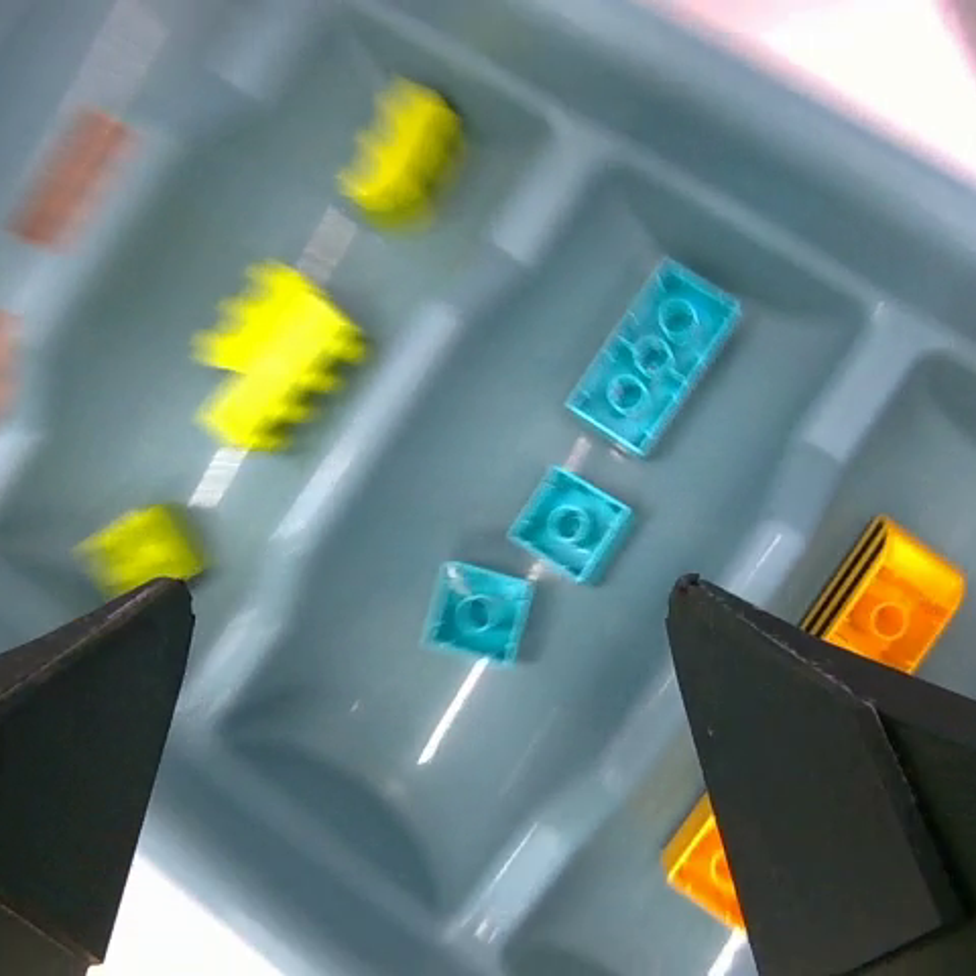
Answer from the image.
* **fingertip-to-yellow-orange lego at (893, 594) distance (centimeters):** 20
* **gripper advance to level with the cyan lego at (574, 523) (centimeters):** 10
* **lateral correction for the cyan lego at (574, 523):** right
